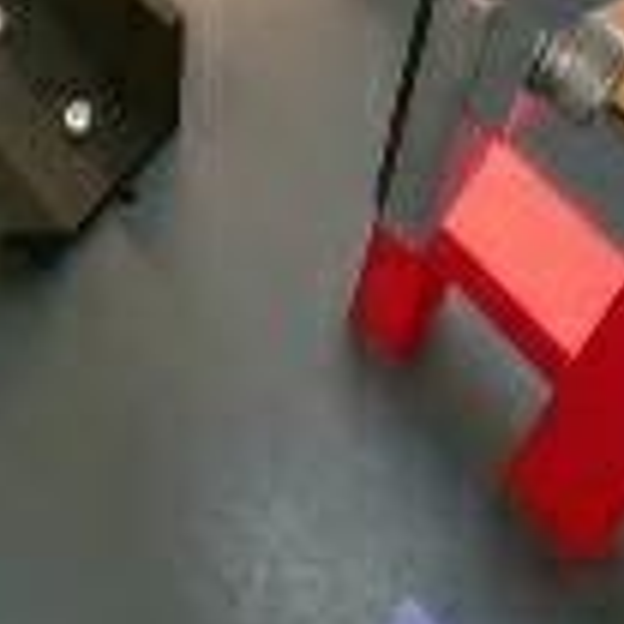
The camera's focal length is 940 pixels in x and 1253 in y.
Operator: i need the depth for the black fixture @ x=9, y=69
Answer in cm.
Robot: 34.2 cm
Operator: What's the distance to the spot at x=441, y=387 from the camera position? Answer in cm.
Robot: 33.0 cm
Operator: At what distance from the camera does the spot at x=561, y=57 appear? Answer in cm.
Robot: 11.5 cm
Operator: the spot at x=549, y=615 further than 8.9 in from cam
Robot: yep
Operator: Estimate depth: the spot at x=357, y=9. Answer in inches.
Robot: 15.1 in
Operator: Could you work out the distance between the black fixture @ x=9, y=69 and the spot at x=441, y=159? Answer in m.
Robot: 0.260 m
